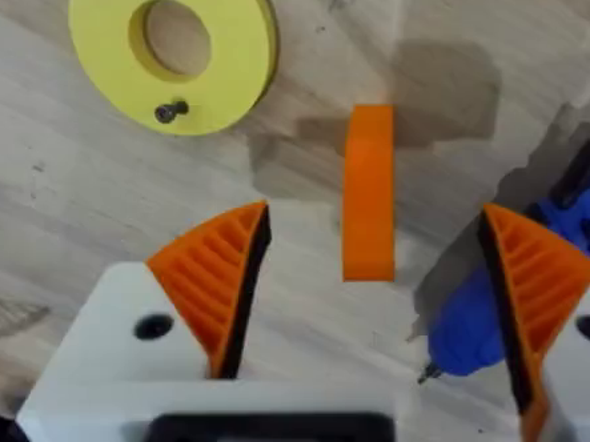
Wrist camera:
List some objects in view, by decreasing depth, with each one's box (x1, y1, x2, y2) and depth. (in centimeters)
1. small metal screw: [154, 100, 189, 124]; 21.7 cm
2. orange rectangular block: [342, 105, 394, 281]; 18.5 cm

